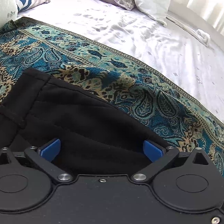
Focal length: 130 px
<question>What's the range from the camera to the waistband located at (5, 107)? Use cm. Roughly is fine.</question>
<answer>13 cm</answer>
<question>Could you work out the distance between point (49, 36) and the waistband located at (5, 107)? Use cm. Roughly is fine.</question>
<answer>21 cm</answer>
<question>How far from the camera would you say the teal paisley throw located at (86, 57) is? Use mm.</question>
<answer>228 mm</answer>
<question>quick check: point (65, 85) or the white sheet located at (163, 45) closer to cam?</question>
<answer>point (65, 85)</answer>
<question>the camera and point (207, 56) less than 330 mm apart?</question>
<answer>no</answer>
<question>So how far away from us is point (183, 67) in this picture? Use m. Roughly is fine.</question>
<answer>0.32 m</answer>
